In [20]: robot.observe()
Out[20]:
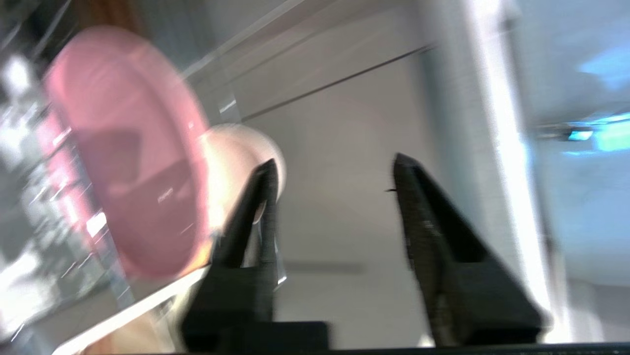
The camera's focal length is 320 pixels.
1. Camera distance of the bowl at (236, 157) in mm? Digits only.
377
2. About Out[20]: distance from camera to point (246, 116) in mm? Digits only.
545
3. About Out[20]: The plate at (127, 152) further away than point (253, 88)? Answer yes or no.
no
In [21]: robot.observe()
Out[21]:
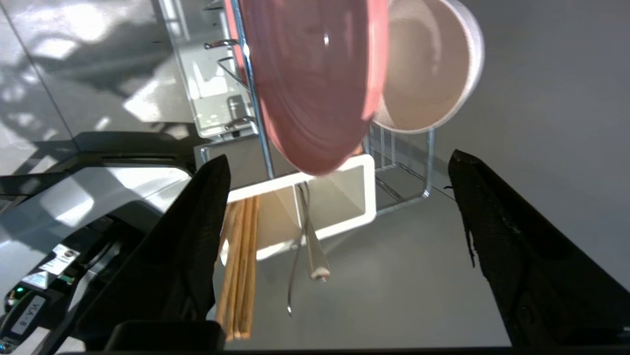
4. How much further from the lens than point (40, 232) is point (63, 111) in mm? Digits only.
167
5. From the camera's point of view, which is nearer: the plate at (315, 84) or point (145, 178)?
plate at (315, 84)
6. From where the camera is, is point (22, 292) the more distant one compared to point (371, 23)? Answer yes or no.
yes
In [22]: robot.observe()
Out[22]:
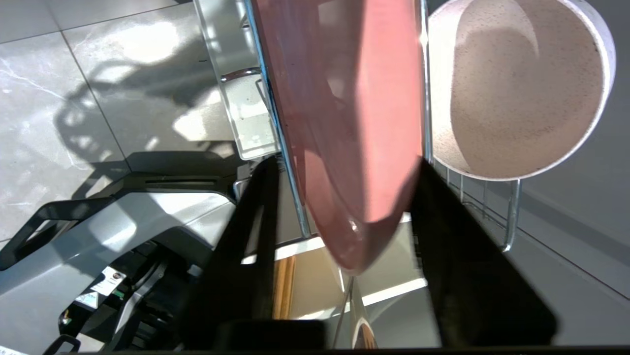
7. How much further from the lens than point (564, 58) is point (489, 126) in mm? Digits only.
41
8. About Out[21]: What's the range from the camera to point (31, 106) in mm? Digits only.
710
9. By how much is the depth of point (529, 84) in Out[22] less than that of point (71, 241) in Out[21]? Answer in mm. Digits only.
440
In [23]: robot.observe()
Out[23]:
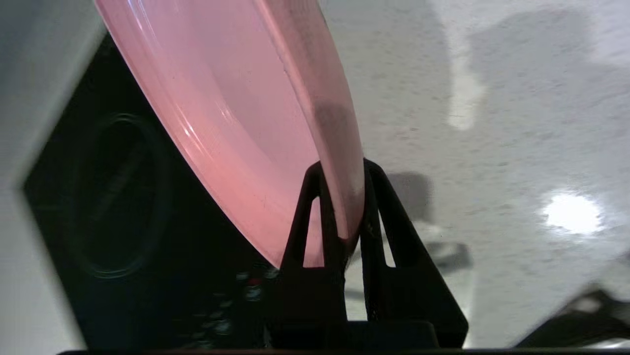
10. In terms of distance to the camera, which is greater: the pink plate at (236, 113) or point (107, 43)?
point (107, 43)
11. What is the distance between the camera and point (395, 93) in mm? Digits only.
247
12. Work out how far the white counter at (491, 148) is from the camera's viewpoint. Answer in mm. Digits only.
216
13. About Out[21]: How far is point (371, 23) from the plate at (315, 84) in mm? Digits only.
83
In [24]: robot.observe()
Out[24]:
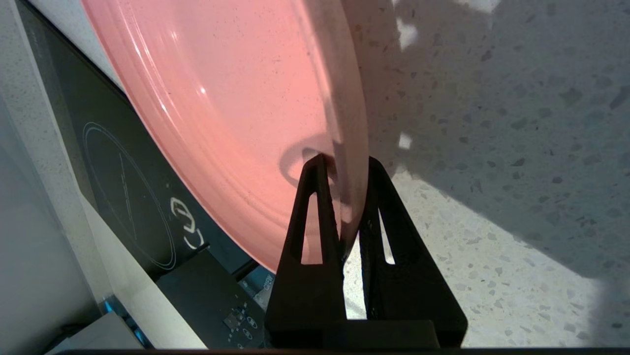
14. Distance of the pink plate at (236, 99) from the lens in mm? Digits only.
181
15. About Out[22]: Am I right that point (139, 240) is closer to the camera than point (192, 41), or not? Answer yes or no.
yes
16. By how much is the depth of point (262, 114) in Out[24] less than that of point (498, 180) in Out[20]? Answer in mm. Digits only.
169
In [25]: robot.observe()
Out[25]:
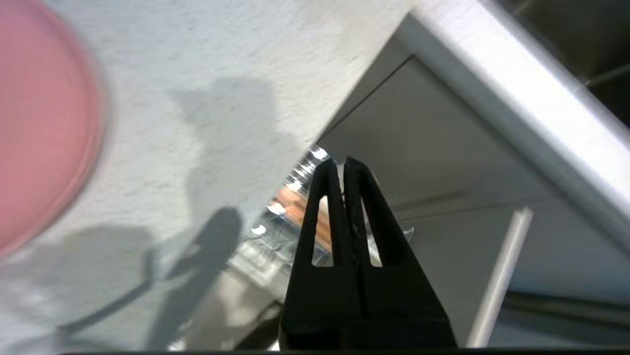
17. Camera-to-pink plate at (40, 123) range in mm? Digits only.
230
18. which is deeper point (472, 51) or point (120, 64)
point (472, 51)
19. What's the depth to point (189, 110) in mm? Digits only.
267
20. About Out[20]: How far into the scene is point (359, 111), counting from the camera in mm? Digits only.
417
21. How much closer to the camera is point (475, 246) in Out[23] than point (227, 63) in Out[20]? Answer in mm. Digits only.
276
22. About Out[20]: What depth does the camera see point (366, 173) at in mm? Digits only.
442
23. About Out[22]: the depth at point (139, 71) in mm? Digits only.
701
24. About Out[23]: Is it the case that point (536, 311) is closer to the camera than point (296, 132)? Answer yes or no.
no
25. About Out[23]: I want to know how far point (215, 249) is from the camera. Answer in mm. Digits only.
316
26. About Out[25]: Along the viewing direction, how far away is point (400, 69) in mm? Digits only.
475
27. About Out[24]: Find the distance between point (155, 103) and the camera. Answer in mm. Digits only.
216
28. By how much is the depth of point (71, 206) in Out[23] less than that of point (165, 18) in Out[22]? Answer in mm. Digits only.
219
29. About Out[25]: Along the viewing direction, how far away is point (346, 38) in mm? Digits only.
336
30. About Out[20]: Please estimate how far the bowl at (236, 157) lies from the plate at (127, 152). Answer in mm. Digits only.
114
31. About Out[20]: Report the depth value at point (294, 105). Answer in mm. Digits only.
478
